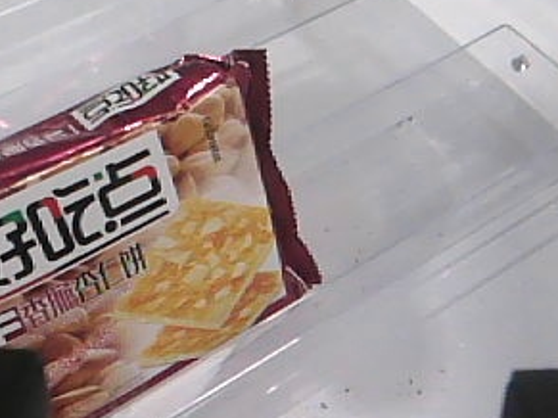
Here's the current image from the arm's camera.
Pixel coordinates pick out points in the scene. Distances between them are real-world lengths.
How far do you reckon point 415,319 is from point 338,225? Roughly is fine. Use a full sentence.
The direct distance between point 415,319 and point 338,225 works out to 61 millimetres.
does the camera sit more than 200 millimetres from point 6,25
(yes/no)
yes
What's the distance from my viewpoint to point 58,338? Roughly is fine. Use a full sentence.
The image puts point 58,338 at a depth of 334 millimetres.
